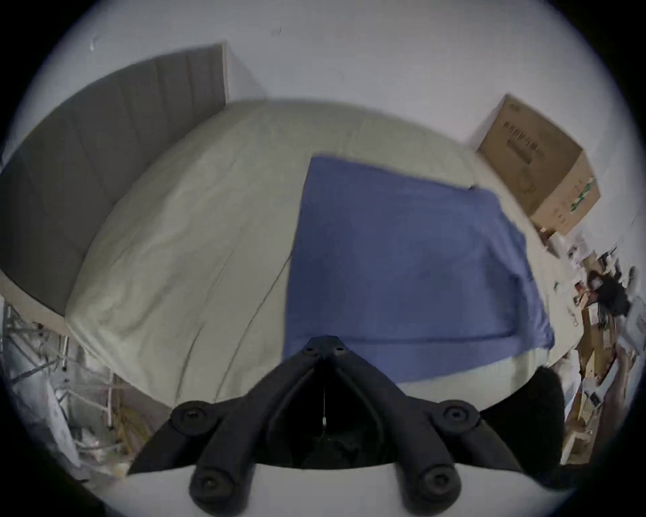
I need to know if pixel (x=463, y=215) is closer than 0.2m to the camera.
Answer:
No.
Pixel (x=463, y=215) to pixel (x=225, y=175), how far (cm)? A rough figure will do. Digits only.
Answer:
55
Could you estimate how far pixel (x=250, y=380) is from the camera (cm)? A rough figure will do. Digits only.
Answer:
18
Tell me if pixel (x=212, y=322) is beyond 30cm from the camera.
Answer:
No.
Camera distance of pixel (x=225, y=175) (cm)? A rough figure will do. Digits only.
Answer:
34
